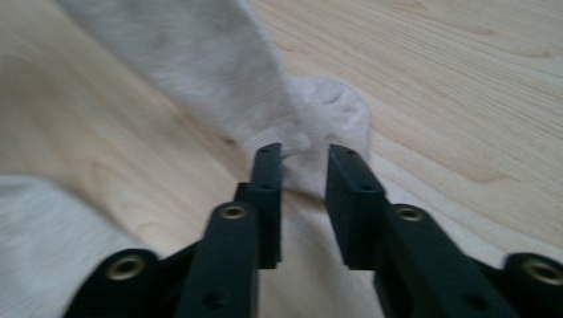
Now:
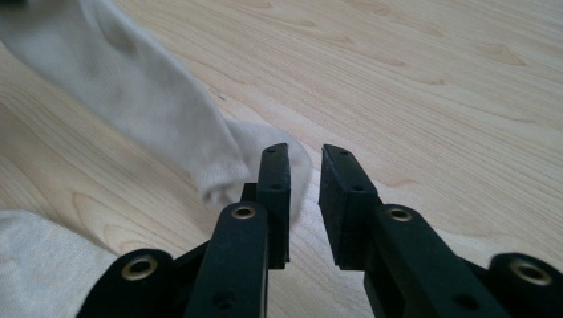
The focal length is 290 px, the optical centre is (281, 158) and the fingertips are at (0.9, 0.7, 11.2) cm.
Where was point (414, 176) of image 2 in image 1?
[511, 172]
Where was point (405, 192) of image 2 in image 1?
[498, 191]
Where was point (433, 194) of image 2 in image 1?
[539, 196]
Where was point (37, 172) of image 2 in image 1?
[61, 138]
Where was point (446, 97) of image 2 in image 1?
[553, 73]
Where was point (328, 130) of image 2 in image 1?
[394, 108]
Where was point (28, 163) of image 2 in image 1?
[53, 128]
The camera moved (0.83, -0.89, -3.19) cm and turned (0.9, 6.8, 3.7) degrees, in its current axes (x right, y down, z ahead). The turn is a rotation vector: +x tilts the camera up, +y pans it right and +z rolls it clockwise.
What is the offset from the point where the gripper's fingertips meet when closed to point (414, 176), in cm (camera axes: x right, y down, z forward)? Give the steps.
Same point in image 1: (511, 172)
Lens distortion: small
With the camera's turn undone = (511, 172) rotated by (-0.9, -6.8, -3.7) degrees = (460, 163)
Parallax in x = 460 - 414 = 46 px
Pixels from centre = 460 - 281 = 179 px
Depth = (focal length × move right - pixels from centre × move ahead) / parallax = (290 × 0.83 - 179 × (-3.19)) / 46 = (240.7 - (-571.01)) / 46 = 811.71 / 46 = 17.6 cm
Right of the camera = (x - centre x) × depth / focal length = (414 - 281) × 17.6 / 290 = 8.1 cm
Down from the camera = (y - centre y) × depth / focal length = (176 - 158) × 17.6 / 290 = 1.1 cm
Offset = (right, down, depth) - fingertips = (8.1, 1.1, 17.6) - (0.9, 0.7, 11.2) = (7.2, 0.4, 6.4) cm
If I closed now, would that point be between the fingertips? no
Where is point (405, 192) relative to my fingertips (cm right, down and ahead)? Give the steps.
Same point in image 1: (498, 191)
Lens distortion: small
With the camera's turn undone = (498, 191) rotated by (-0.9, -6.8, -3.7) degrees = (450, 181)
Parallax in x = 450 - 405 = 45 px
Pixels from centre = 450 - 281 = 169 px
Depth = (focal length × move right - pixels from centre × move ahead) / parallax = (290 × 0.83 - 169 × (-3.19)) / 45 = (240.7 - (-539.11)) / 45 = 779.81 / 45 = 17.3 cm
Right of the camera = (x - centre x) × depth / focal length = (405 - 281) × 17.3 / 290 = 7.4 cm
Down from the camera = (y - centre y) × depth / focal length = (192 - 158) × 17.3 / 290 = 2.0 cm
Offset = (right, down, depth) - fingertips = (7.4, 2.0, 17.3) - (0.9, 0.7, 11.2) = (6.5, 1.3, 6.1) cm
If I closed now, would that point be between the fingertips? no
